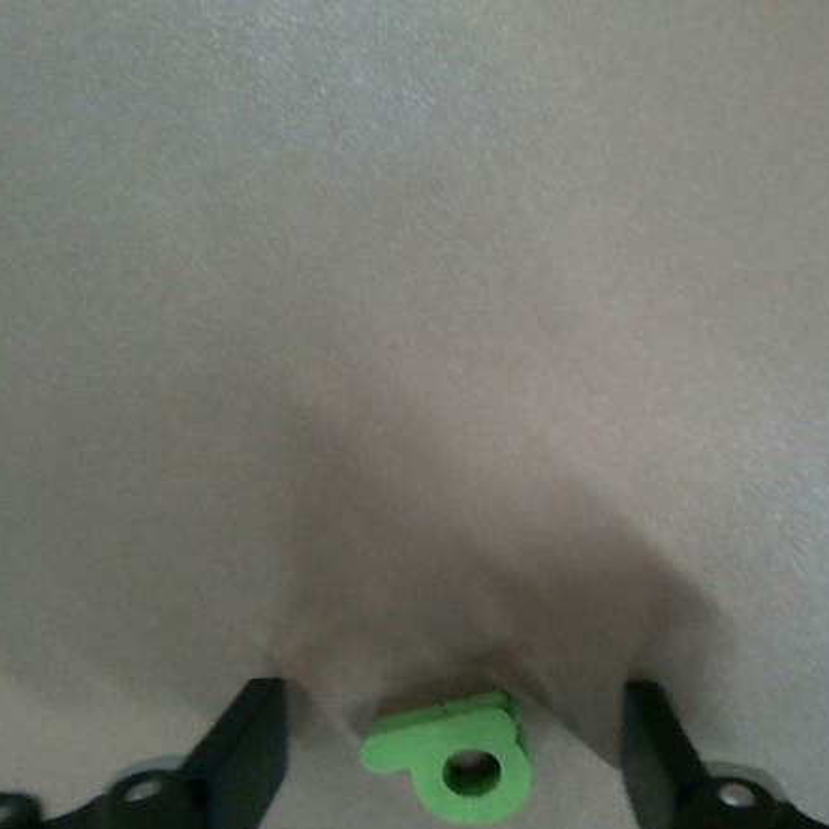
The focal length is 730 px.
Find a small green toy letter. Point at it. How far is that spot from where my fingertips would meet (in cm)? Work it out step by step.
Where the fingertips would meet: pixel (452, 734), depth ≈ 16.4 cm
Small green toy letter: pixel (461, 750), depth ≈ 14.4 cm
Forward = object depth - fingertip depth = 14.4 - 16.4 = -2.0 cm
Right of the fingertips ≈ 0.3 cm
Down from the fingertips ≈ -0.4 cm
Distance = √(forward² + right² + down²) = √((-2.0)² + 0.3² + (-0.4)²) = 2.1 cm
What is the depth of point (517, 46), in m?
0.128
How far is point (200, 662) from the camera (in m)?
0.153
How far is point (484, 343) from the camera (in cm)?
13.7
